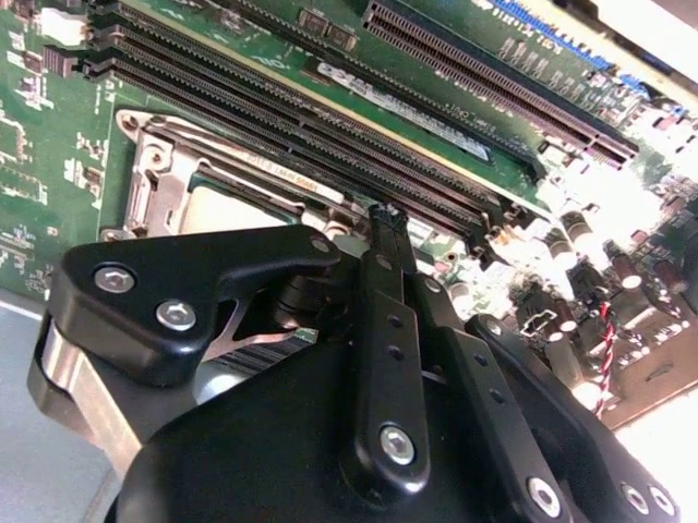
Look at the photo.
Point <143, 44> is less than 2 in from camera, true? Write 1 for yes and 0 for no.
0
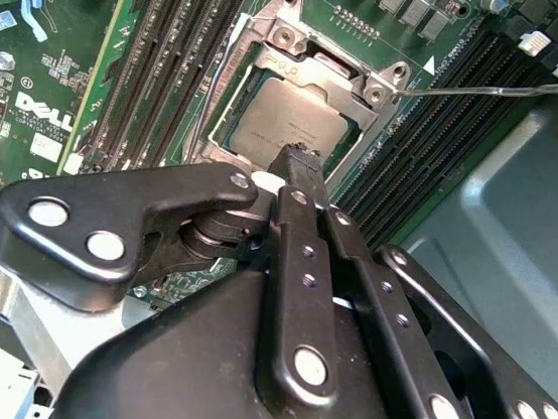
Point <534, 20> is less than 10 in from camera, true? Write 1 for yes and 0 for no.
1
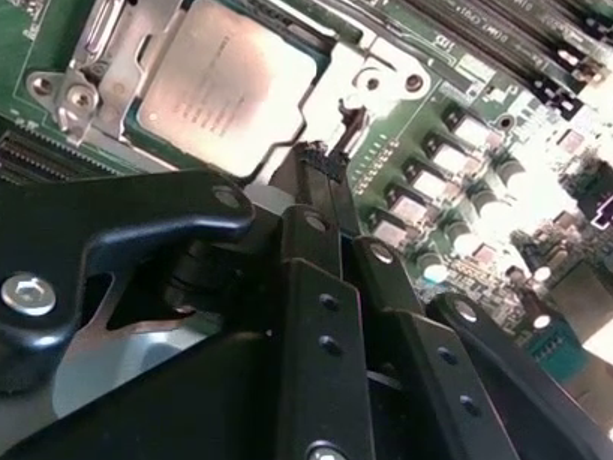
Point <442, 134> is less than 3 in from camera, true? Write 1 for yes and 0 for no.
0
